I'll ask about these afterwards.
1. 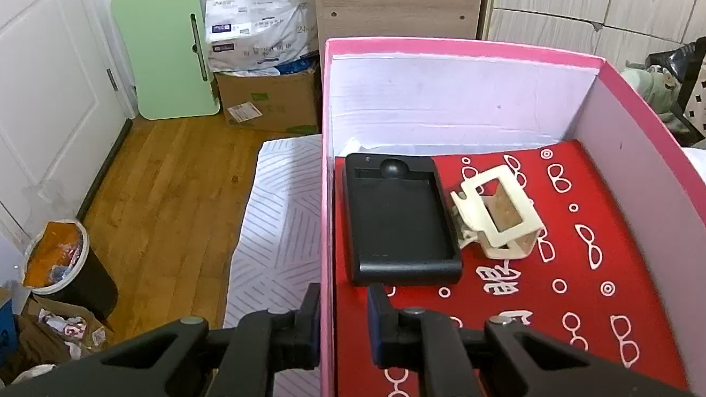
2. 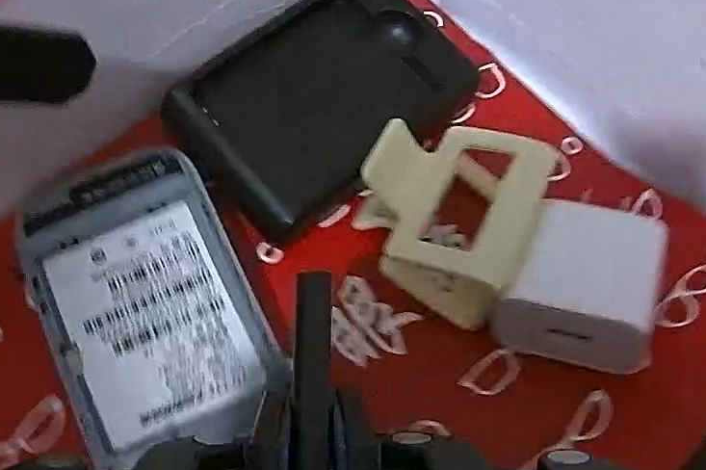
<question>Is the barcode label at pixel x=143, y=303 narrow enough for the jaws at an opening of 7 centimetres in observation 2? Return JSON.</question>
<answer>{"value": true}</answer>
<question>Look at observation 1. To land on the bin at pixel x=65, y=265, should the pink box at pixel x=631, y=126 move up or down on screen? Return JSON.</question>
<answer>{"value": "down"}</answer>
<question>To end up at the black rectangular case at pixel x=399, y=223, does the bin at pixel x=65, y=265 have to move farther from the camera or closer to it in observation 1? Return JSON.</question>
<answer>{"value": "closer"}</answer>
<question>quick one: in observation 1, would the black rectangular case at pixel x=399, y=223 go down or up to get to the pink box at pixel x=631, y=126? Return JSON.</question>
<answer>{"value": "up"}</answer>
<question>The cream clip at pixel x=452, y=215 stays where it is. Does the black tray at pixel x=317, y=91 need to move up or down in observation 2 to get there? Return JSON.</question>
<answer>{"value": "down"}</answer>
